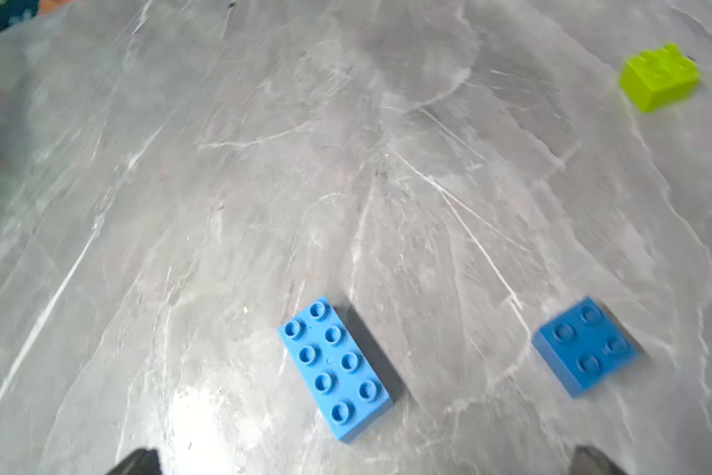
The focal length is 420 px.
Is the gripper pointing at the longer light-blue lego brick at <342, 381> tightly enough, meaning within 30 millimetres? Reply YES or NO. NO
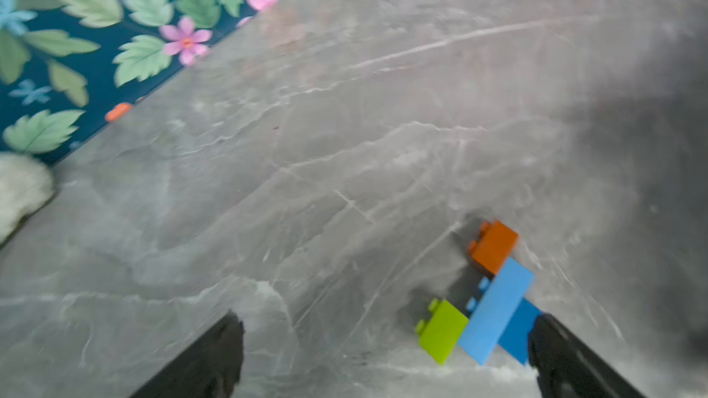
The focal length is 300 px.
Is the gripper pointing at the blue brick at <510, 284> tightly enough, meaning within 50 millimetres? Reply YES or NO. NO
